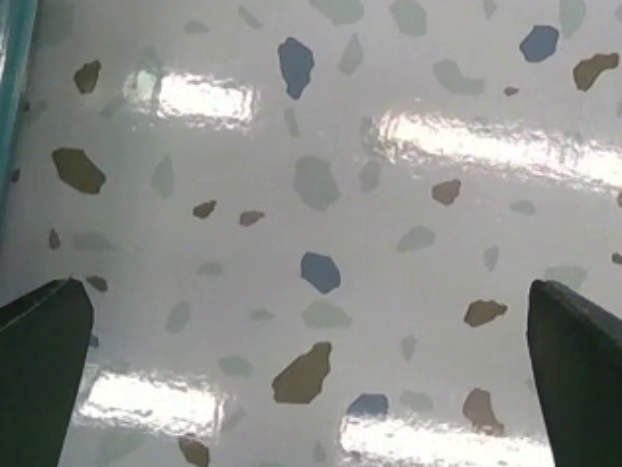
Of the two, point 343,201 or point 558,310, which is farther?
point 343,201

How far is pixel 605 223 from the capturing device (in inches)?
10.71

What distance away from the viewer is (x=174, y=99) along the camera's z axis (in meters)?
0.272

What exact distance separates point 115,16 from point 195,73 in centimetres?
3.6

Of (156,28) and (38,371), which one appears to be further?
(156,28)

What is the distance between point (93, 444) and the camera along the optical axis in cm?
27.5

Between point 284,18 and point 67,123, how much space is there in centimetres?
8.5

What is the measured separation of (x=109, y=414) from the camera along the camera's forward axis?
27.5 centimetres

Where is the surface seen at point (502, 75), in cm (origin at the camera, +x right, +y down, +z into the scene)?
(6.9, -5.7, 27.1)

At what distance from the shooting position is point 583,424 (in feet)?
0.381

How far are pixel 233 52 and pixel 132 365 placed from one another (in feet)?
0.379

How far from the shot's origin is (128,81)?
0.272 meters

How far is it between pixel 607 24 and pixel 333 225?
0.124 metres

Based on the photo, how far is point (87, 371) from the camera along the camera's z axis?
27.4cm

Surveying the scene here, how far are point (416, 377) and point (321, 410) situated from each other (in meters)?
0.035

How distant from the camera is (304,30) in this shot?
27.1cm

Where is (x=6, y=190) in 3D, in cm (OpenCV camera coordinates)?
(-10.7, -1.6, 27.4)

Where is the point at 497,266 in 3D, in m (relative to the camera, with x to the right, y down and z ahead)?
(0.066, 0.012, 0.273)

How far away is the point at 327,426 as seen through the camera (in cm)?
27.4

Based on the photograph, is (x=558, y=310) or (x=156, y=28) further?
(x=156, y=28)

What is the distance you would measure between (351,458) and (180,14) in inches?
6.61
